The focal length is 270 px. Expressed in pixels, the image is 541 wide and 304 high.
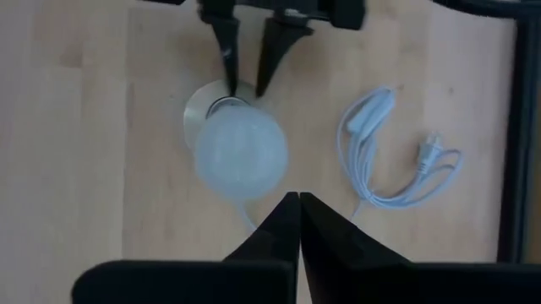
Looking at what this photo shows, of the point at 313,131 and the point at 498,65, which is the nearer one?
the point at 313,131

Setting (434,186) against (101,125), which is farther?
(434,186)

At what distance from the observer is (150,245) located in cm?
29.6

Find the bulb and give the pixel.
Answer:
(241, 156)

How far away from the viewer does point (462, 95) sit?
0.350m

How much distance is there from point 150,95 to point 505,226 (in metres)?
0.472

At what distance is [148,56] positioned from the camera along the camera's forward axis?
0.938 feet

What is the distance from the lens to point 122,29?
0.281m

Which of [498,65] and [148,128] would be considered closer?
[148,128]

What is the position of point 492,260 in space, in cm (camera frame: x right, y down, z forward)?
(29.7, 14.4, 37.0)

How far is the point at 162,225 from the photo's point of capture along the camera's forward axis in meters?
0.297

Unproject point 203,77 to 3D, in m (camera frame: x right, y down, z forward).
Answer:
(-0.075, -0.083, 0.296)

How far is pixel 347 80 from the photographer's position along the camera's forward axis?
323mm

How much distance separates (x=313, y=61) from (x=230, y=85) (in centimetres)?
10.7

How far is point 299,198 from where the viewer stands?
100 mm

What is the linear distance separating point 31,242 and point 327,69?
36.2cm

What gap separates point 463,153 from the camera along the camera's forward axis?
35.5 centimetres

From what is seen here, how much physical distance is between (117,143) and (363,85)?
0.923 ft
